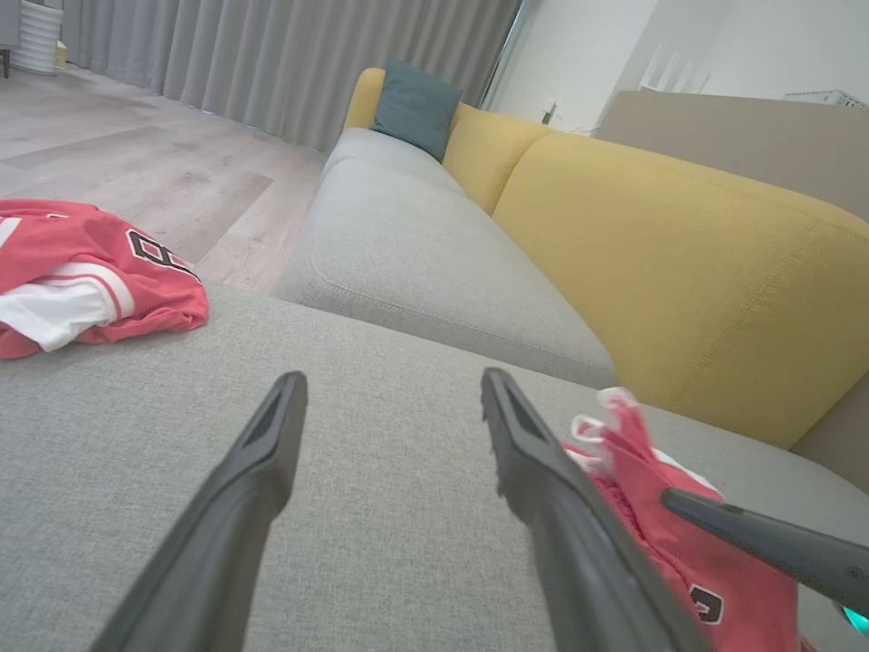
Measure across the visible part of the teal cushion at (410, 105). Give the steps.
Actual size ≈ 43.3 cm
Endpoints: (382, 92), (450, 124)
Size in the image = √((450 - 382)² + (124 - 92)²) = 75 px
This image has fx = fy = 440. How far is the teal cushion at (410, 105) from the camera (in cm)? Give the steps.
Depth = focal length × actual size / size in the image = 440 × 43.3 / 75 = 254.0 cm
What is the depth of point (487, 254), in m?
0.90
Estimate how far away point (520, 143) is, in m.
1.61
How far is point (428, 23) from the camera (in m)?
3.15
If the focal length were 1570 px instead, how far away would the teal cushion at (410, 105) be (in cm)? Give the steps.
Depth = focal length × actual size / size in the image = 1570 × 43.3 / 75 = 906.4 cm
